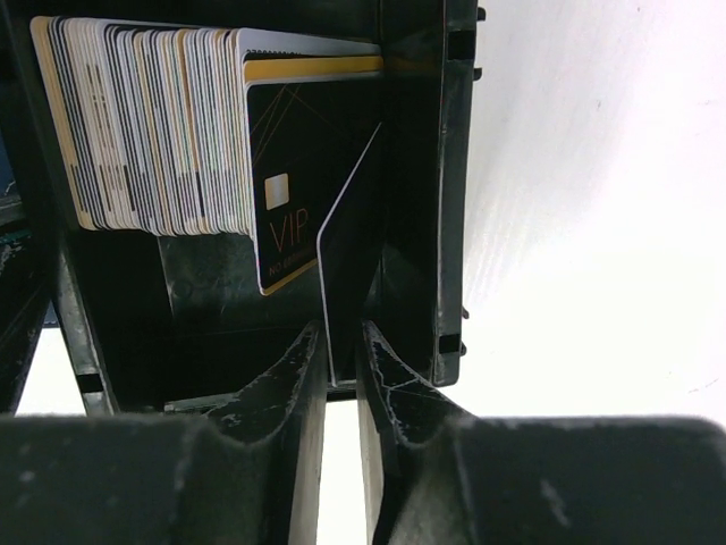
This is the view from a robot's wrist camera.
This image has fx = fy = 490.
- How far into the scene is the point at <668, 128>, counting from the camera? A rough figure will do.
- 23 cm.
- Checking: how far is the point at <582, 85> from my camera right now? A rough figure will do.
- 22 cm.
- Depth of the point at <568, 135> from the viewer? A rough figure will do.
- 22 cm.
